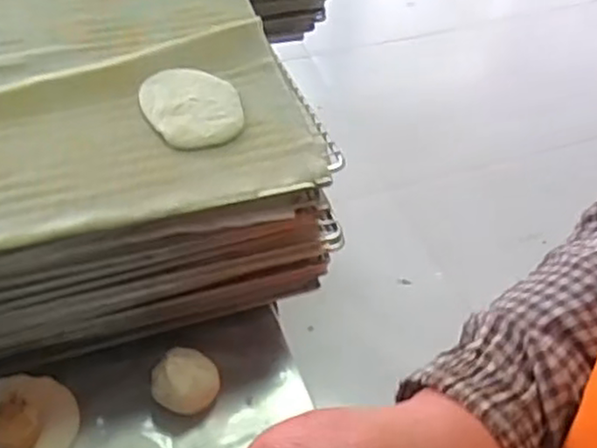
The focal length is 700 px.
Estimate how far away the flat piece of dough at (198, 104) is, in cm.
58.8
